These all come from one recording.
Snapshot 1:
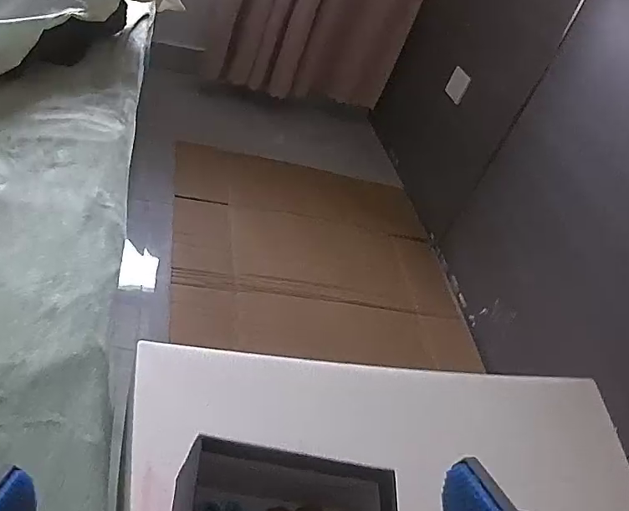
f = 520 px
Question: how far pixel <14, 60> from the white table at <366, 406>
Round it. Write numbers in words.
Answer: Fifty-one centimetres.

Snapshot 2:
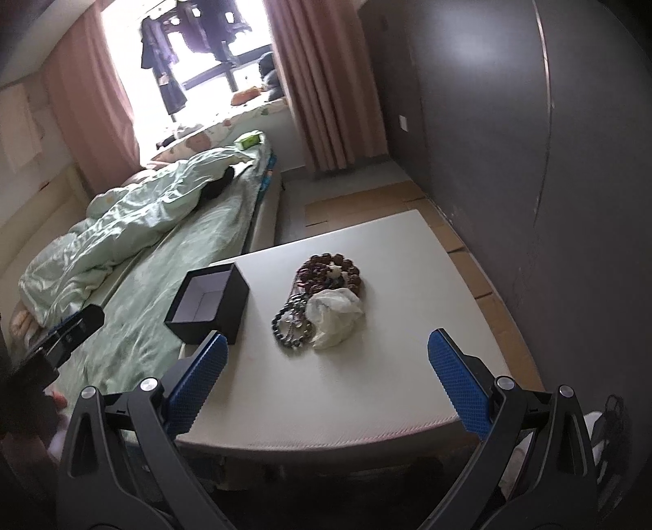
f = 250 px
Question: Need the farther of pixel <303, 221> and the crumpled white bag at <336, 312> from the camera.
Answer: Pixel <303, 221>.

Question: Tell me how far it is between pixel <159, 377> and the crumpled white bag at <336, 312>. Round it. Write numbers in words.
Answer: Thirty-one centimetres.

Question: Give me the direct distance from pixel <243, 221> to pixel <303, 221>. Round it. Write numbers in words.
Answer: Sixty-three centimetres.

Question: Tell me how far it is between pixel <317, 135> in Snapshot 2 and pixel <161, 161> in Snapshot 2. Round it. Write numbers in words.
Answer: One hundred twenty-nine centimetres.

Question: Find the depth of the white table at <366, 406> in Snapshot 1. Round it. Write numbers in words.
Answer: Thirty-five centimetres.

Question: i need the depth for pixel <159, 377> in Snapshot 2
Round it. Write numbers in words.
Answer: Thirty-one centimetres.

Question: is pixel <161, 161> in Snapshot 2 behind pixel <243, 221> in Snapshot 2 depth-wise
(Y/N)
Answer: Y.

